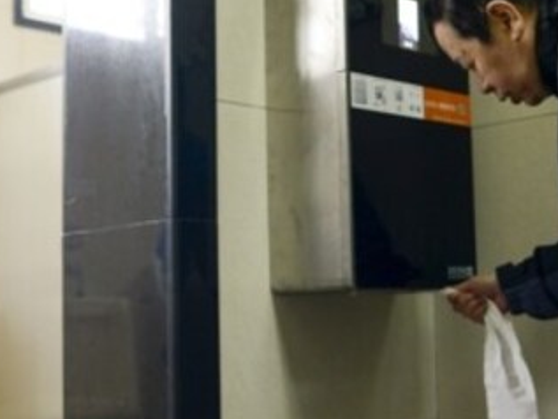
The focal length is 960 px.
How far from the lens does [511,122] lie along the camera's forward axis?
1911mm

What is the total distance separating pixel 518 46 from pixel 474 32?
0.07 metres

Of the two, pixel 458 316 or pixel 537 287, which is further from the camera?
pixel 458 316

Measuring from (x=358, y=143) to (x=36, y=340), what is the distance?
2.63 m

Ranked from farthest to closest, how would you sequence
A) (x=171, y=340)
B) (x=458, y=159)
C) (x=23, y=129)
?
(x=23, y=129) → (x=458, y=159) → (x=171, y=340)

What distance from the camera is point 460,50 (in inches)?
58.5

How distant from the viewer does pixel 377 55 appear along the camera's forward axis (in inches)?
66.1

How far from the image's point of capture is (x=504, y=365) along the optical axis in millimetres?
1742

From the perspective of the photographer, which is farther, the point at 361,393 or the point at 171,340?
the point at 361,393

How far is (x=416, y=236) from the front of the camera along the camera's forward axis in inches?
67.4

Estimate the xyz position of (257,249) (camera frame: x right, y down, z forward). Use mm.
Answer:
(-37, 70, 1676)

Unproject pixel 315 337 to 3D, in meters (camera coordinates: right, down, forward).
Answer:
(0.07, 0.24, 1.76)

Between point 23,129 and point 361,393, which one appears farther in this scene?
point 23,129

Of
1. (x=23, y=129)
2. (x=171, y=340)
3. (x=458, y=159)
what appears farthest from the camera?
(x=23, y=129)

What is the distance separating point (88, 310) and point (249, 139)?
0.41m

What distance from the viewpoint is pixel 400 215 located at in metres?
1.68

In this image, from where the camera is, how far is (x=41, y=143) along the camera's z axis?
12.8 feet

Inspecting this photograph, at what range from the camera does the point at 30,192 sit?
3.93 m

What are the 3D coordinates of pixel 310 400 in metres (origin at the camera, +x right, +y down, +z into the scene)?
(0.06, 0.35, 1.74)

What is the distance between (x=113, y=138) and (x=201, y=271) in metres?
0.29

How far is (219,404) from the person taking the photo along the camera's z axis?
5.17ft

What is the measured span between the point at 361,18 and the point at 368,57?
0.07m

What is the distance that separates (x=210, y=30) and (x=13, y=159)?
2.59 metres
